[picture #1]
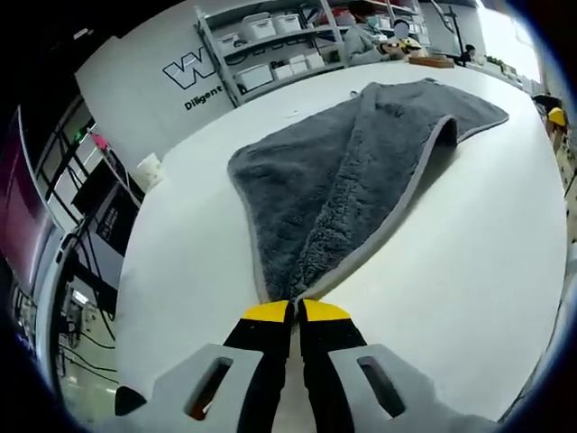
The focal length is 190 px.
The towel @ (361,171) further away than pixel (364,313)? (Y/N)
Y
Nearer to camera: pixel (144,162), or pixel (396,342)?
pixel (396,342)
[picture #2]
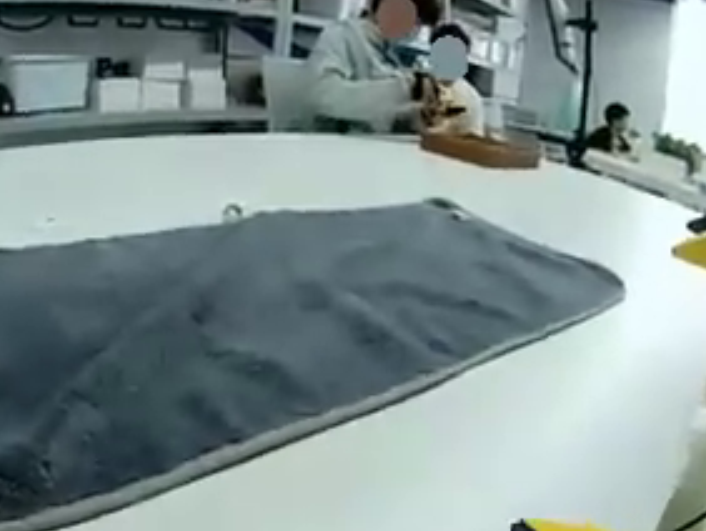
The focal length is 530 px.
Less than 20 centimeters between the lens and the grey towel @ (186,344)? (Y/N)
N
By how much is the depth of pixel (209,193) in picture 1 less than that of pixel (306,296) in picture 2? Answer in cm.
11.8 centimeters
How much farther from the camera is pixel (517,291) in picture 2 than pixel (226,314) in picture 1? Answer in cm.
36.3 centimeters
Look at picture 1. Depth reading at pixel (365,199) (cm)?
15.6 centimeters
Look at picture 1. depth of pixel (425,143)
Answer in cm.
15.8 centimeters
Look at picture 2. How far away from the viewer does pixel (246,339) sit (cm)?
32.7 centimeters
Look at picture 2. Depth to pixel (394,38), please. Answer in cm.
173.8 centimeters
